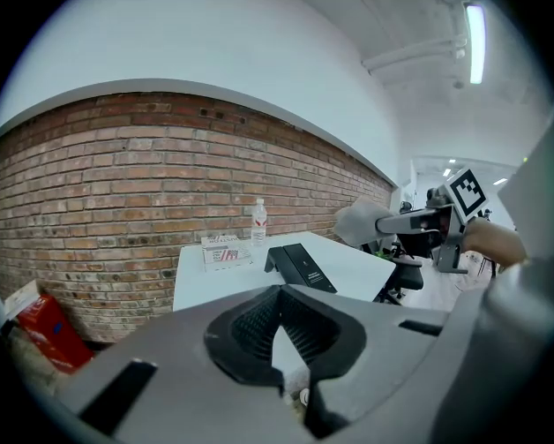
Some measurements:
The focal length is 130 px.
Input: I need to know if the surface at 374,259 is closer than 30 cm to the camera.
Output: No
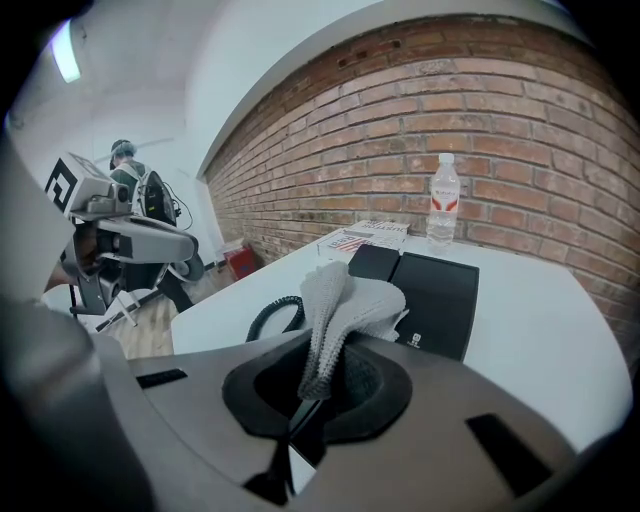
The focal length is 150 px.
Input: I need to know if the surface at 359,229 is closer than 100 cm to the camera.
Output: Yes
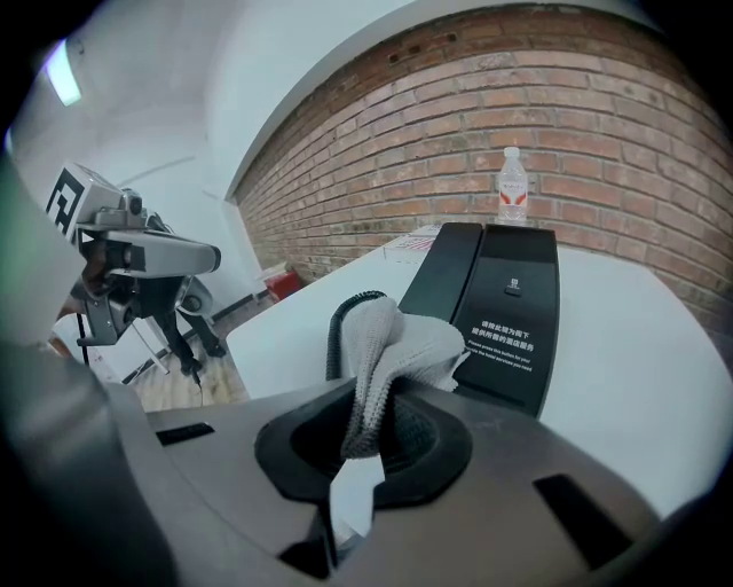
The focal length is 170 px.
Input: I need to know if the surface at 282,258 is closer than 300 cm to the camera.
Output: Yes
